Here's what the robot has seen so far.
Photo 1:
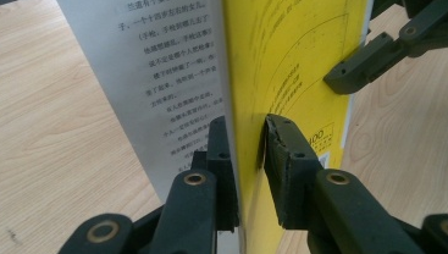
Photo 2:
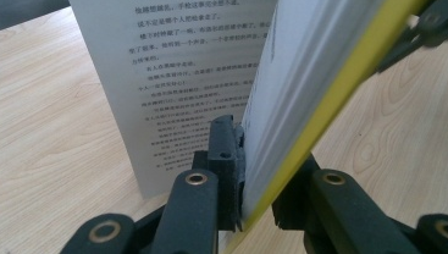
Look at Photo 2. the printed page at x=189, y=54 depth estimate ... 5.5 in
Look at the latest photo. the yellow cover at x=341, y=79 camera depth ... 1.8 in
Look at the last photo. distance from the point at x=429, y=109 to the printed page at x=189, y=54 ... 12.9 in
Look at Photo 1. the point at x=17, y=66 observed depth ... 11.2 in
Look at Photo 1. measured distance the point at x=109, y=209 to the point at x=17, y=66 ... 8.1 in
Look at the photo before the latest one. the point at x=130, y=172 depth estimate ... 9.0 in
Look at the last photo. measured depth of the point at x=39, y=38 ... 13.8 in
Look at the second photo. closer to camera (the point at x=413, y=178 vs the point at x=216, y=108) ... The point at x=216, y=108
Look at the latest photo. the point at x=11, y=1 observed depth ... 58.1 in
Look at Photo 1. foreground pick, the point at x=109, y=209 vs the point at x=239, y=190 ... The point at x=239, y=190
